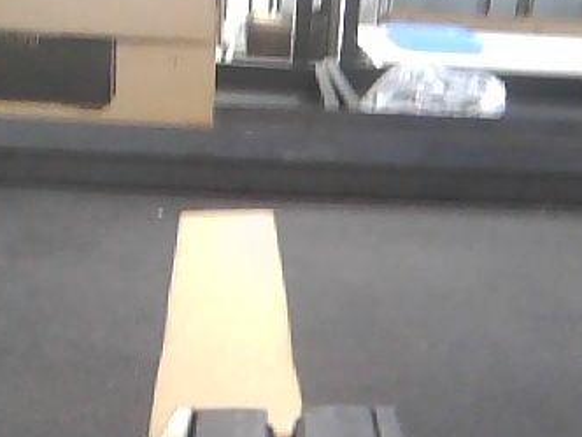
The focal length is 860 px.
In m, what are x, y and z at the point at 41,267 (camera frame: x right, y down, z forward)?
(-0.216, 0.043, 0.747)

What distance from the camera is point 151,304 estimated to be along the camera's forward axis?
2.292 feet

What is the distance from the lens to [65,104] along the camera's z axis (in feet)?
3.106

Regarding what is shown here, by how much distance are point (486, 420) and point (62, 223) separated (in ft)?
1.515

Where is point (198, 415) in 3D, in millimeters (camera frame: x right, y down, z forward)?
(-12, 26, 114)

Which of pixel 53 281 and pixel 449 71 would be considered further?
pixel 449 71

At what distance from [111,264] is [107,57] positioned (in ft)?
0.904

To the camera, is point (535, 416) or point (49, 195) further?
point (49, 195)

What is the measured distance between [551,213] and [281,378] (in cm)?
73.6

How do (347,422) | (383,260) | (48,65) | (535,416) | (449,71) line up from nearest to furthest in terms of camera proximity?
(347,422)
(535,416)
(383,260)
(48,65)
(449,71)

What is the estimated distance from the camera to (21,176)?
935 mm

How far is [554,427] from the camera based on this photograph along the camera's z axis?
58.0cm

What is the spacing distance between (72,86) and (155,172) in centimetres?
12.9

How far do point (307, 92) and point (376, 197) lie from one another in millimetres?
846

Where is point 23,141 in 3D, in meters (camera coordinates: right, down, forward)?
(-0.284, -0.082, 0.919)

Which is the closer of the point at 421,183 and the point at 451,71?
the point at 421,183

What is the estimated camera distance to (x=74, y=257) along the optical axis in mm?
773

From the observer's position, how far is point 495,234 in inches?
35.91

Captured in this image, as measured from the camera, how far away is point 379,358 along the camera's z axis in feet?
2.119

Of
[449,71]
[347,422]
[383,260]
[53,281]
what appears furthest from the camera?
[449,71]

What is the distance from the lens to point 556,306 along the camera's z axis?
0.756 metres

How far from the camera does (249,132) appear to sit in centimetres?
94.6

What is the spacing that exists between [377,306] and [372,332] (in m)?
0.050
